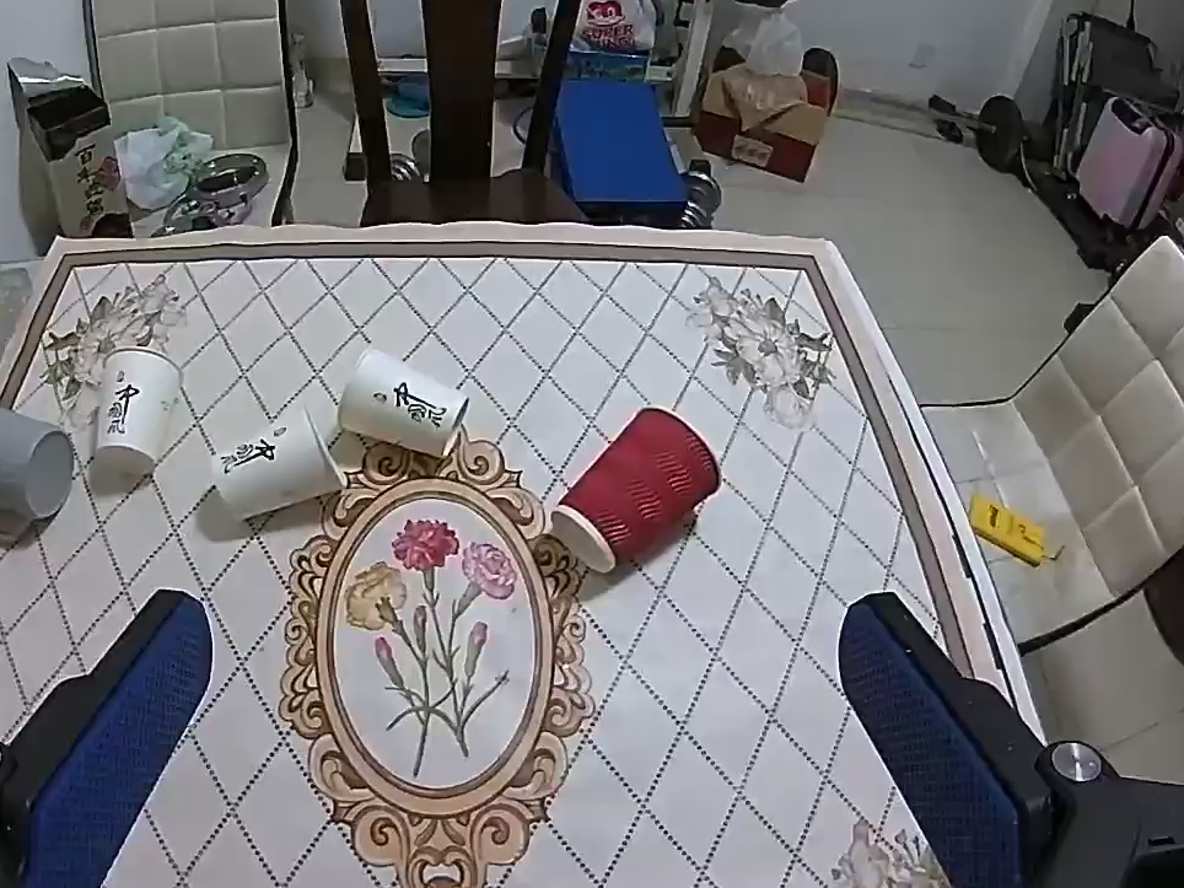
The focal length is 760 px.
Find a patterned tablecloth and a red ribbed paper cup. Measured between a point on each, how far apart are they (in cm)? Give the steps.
Patterned tablecloth: at (715, 652), depth ≈ 52.7 cm
Red ribbed paper cup: at (635, 486), depth ≈ 53.7 cm
Offset in the image plane ≈ 14.1 cm
Depth offset = 53.7 - 52.7 = 1.0 cm
Distance = √(offset in the image plane² + depth offset²) = √(14.1² + 1.0²) = 14.1 cm
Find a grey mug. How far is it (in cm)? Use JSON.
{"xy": [5, 468], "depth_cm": 49.0}
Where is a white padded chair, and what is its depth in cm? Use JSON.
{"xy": [1157, 407], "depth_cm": 82.7}
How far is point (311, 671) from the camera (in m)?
0.495
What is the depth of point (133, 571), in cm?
52.6
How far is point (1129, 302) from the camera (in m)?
0.879
